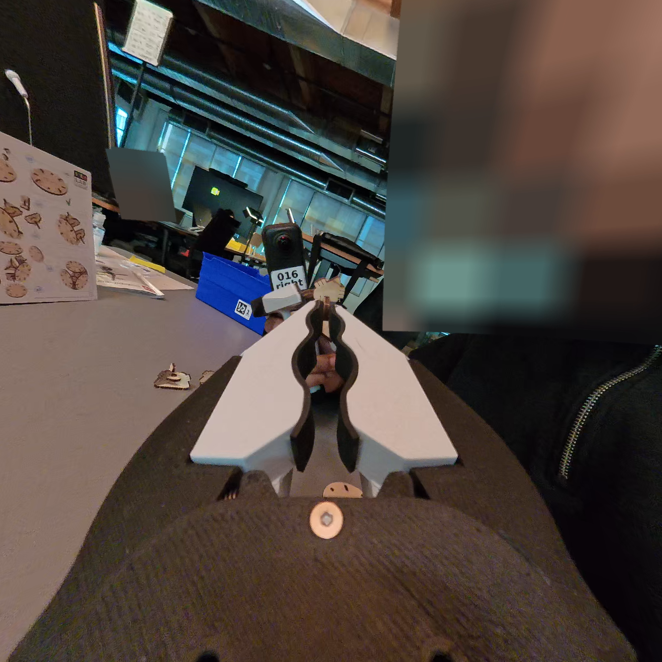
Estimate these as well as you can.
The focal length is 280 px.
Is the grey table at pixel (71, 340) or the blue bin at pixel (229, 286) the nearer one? The grey table
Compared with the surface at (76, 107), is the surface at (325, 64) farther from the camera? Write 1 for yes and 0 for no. 1
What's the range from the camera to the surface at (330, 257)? Around 184 cm
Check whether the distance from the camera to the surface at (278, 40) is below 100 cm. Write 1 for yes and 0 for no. 0
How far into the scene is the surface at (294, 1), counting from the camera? Around 213 cm
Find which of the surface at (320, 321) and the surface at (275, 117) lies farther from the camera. The surface at (275, 117)
